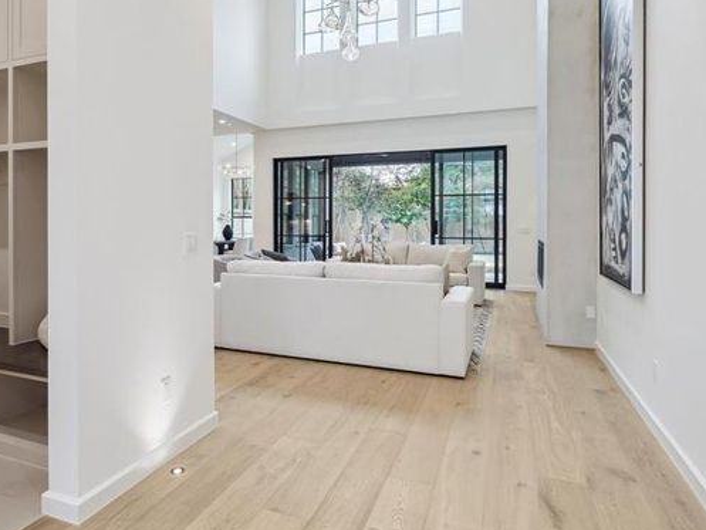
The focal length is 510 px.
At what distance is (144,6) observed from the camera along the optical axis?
2.11 metres

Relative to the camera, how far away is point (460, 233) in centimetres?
947

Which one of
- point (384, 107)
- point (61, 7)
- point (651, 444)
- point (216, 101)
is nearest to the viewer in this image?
point (61, 7)

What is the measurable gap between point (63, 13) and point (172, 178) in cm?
84

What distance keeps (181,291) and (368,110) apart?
24.9 ft

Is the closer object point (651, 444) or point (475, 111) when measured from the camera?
point (651, 444)

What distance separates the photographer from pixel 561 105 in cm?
466

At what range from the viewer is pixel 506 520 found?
2131mm

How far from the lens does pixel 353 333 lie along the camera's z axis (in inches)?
161

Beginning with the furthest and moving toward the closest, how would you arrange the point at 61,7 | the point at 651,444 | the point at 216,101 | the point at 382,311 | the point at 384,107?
the point at 384,107
the point at 216,101
the point at 382,311
the point at 651,444
the point at 61,7

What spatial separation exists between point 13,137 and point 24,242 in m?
0.55

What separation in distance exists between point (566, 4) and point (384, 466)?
4092 mm

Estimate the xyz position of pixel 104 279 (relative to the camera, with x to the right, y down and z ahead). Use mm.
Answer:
(-1007, 55, 1950)

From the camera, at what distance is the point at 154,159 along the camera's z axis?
2.23 m

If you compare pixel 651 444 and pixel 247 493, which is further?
pixel 651 444

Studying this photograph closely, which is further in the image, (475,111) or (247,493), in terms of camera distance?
(475,111)

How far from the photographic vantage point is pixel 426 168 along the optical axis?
9505 mm

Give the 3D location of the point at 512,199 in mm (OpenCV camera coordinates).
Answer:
(2573, -1133, 9041)

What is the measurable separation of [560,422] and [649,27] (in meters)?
2.25

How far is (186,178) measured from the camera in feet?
8.19

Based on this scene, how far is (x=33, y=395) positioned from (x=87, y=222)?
1529 millimetres

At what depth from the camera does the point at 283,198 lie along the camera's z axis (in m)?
10.1

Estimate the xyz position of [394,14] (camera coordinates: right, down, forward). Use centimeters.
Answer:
(68, -456, 927)
